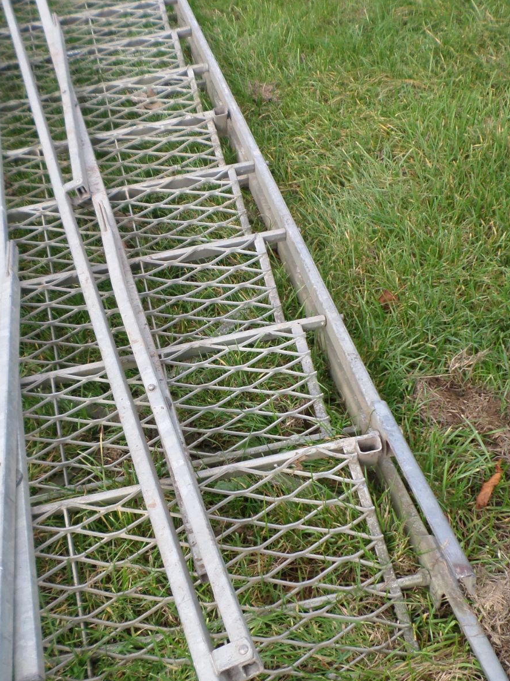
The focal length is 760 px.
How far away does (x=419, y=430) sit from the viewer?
2.65 meters

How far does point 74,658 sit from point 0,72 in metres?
3.98

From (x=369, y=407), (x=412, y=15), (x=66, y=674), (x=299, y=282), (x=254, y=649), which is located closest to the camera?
(x=254, y=649)

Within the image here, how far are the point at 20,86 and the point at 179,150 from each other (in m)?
1.47

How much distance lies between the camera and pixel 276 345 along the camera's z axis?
3.00 metres

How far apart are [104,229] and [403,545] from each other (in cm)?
169

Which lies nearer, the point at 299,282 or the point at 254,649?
the point at 254,649

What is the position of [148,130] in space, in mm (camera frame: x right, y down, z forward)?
(-584, -1138, 4188)

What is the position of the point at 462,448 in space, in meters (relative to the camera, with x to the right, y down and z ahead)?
(0.70, 0.36, 2.57)

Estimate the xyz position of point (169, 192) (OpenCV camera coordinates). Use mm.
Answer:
(-418, -715, 3720)

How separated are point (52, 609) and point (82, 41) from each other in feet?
13.2

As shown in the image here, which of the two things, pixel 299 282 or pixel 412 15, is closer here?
pixel 299 282

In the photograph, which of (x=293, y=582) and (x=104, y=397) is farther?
(x=104, y=397)

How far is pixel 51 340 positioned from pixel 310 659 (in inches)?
67.3

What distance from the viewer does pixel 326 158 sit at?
391cm

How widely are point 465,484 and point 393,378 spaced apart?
0.52m

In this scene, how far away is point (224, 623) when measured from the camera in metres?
1.88

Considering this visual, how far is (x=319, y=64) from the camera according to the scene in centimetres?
454

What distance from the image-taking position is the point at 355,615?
85.7 inches

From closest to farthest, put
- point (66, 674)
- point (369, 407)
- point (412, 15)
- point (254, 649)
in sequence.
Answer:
point (254, 649), point (66, 674), point (369, 407), point (412, 15)

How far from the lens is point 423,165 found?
366 cm

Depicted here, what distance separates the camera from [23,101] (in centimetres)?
445

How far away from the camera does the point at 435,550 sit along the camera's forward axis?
2200mm
